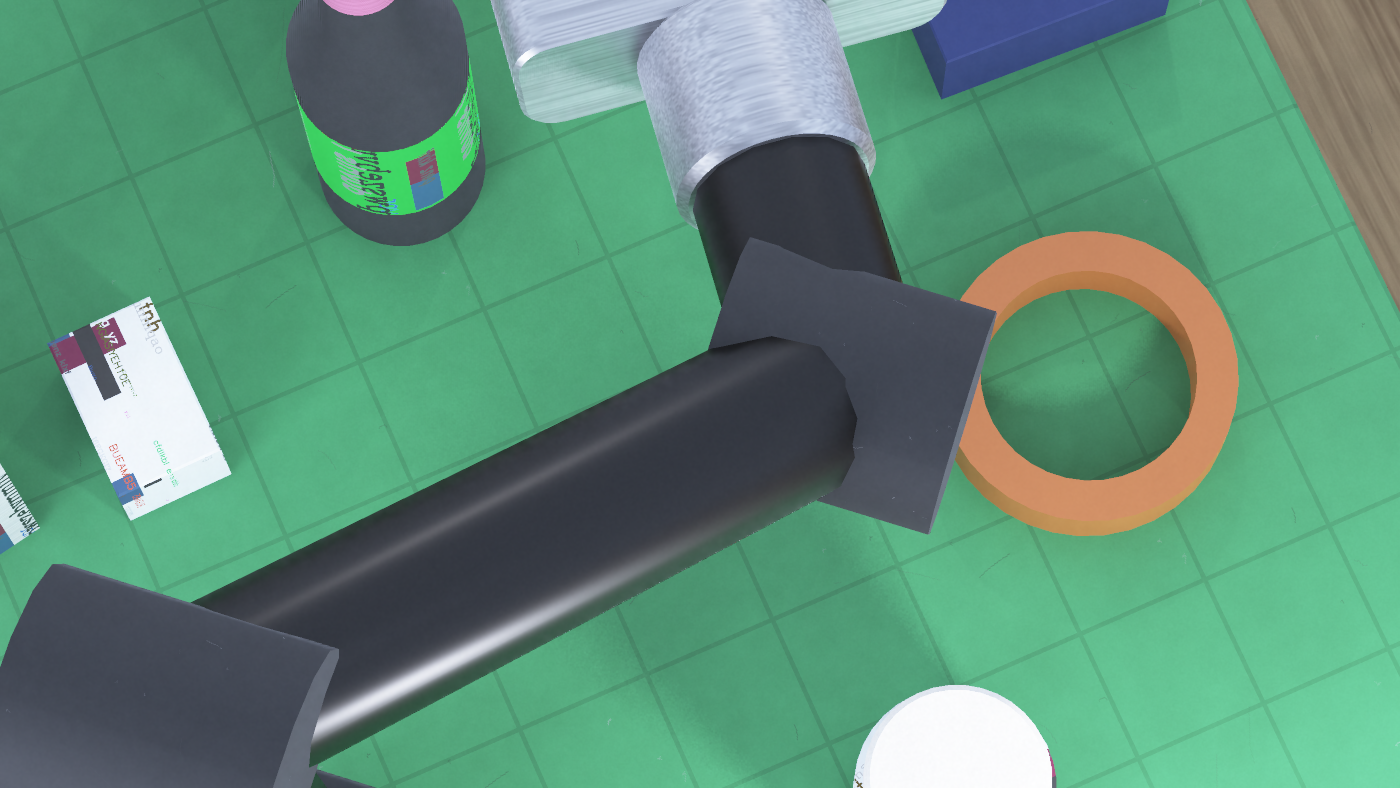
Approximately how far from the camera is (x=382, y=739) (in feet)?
5.665

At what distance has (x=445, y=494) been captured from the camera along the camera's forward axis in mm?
1313

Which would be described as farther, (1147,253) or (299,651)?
(1147,253)

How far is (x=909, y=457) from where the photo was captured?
1397 millimetres

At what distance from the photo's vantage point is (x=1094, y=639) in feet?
5.689

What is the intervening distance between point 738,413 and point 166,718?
220 mm

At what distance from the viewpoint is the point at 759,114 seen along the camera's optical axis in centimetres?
144.0

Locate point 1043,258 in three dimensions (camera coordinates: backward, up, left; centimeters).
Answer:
(-174.3, 4.8, -12.1)

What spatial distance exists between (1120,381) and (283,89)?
1.048ft

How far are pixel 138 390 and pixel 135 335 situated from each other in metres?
0.020

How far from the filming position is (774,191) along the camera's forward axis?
4.702 ft

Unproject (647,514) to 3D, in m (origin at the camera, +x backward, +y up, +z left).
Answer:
(-1.339, -0.033, 0.014)

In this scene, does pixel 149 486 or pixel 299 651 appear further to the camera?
pixel 149 486

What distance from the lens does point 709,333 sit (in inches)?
69.37

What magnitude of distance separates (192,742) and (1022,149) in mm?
634

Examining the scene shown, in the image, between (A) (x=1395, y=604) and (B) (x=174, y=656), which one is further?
(A) (x=1395, y=604)

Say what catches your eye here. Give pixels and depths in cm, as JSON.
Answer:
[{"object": "box", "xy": [139, 408], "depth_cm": 171.7}]

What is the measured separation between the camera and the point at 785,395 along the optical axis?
1382 mm
